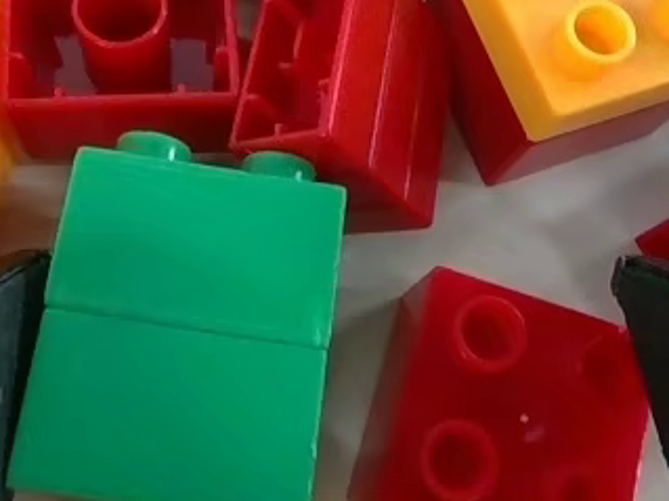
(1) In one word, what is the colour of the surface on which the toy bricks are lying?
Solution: White
(2) What is the distance between the spot at 309,424 and the spot at 445,252, measured point to point (centimeters)?
Solution: 4.6 centimeters
(3) Find the distance between the spot at 168,63 and the green block located at 177,334. In centimeters, please.
Solution: 4.5 centimeters
(4) Which is at a greater distance from the camera, the spot at 569,185 or the spot at 309,424?
Solution: the spot at 569,185
(5) Of the two, the green block located at 177,334 and the spot at 619,118, which is closest to the camera?
Solution: the green block located at 177,334
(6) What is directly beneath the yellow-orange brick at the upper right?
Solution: A red brick
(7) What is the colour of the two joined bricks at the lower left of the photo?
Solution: The two joined bricks at the lower left are green.
